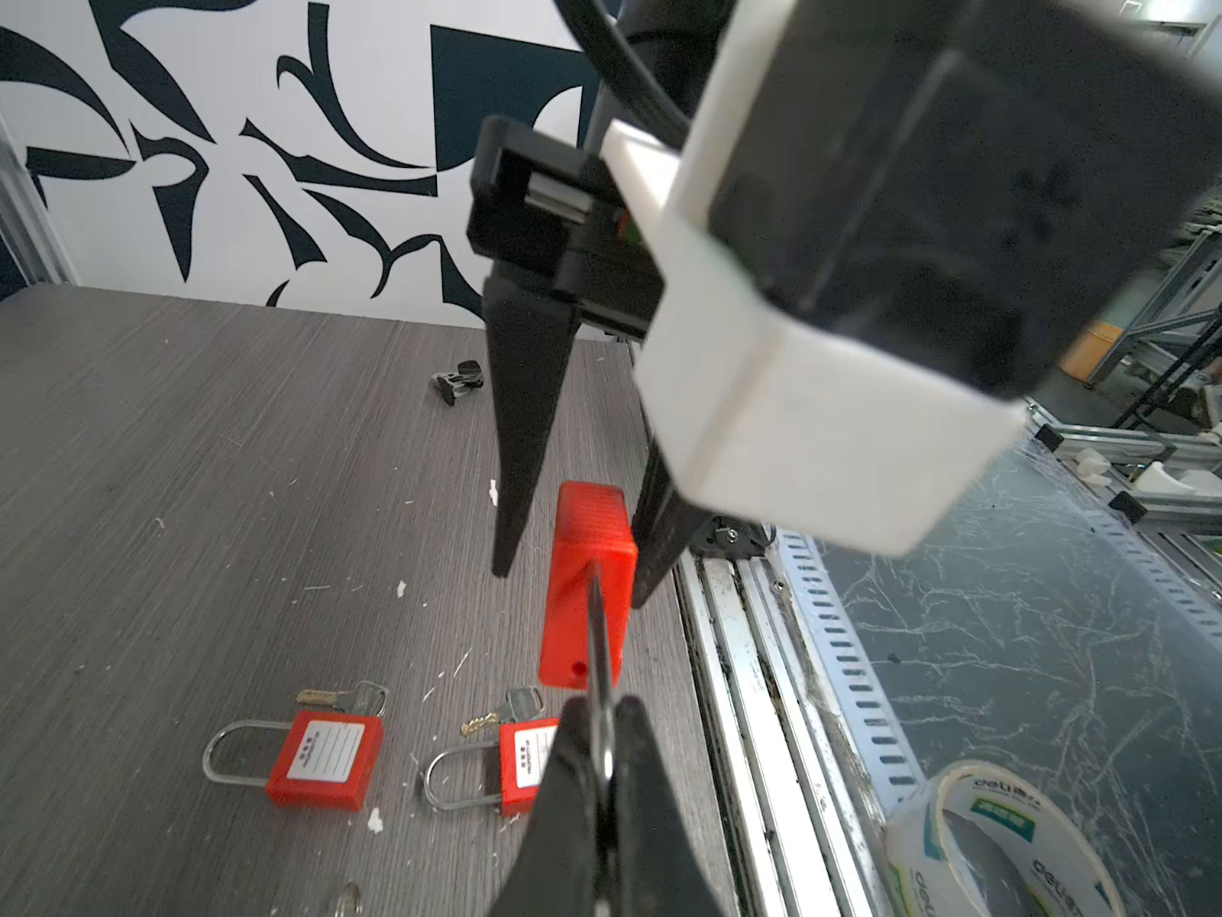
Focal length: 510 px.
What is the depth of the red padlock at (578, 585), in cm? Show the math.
Real size ≈ 2.0 cm
Opposite edges: (549, 582), (631, 591)
Apparent size = sqrt((631 - 549)^2 + (591 - 582)^2) = 82 px
Distance = focal length * real size / apparent size = 510 * 2.0 / 82 = 12.4 cm
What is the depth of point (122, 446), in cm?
43.8
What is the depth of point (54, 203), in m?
0.608
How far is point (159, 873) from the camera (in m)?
0.245
